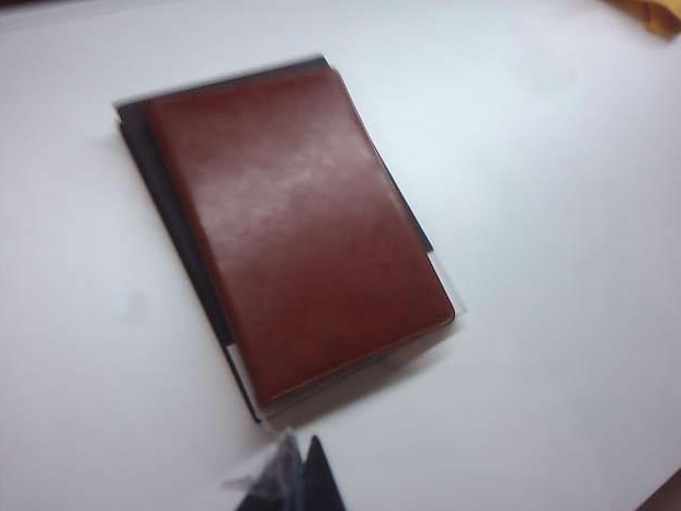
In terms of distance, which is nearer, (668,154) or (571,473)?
(571,473)

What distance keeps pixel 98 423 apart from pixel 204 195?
0.156 metres

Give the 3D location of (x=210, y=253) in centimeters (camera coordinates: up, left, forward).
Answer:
(0.1, 8.3, 31.8)

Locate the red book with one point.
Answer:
(299, 230)

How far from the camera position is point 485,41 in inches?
20.21

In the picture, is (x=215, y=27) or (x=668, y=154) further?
(x=668, y=154)

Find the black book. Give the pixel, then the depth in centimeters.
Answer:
(168,209), 34.3 centimeters

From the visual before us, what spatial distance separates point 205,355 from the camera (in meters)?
0.339

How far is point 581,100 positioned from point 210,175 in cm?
40.3

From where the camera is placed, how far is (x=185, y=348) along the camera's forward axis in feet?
1.107

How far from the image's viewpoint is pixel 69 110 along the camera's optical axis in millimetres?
372

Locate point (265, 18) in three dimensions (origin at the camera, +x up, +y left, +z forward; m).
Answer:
(0.213, 0.067, 0.448)

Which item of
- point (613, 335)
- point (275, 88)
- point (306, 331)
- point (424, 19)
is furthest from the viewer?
point (424, 19)

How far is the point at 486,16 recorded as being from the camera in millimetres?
526

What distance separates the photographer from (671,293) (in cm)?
46.2

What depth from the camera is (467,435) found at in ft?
1.199

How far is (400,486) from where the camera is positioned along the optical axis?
342mm

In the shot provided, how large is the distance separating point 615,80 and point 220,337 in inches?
19.86

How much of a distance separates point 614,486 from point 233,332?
1.034 feet
